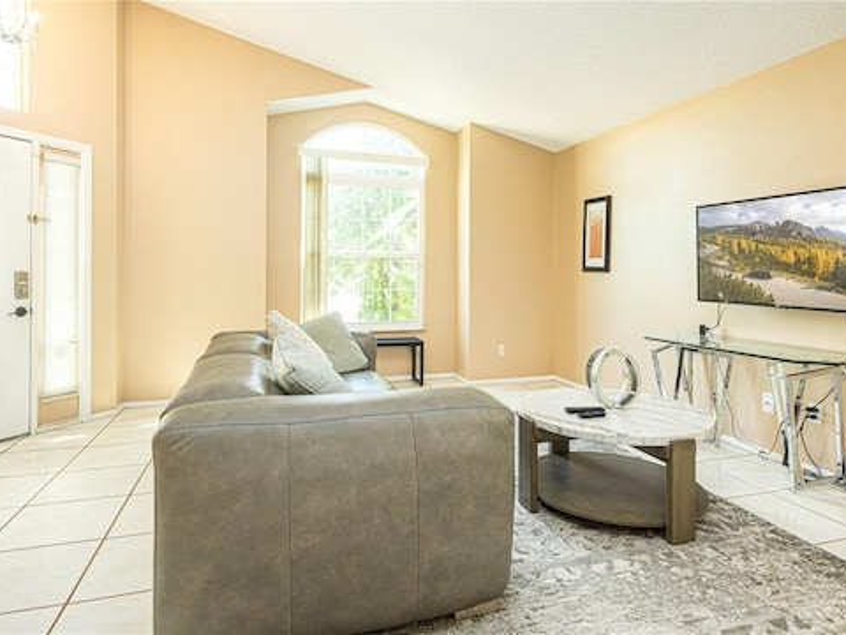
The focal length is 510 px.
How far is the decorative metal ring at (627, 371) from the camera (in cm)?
253.9
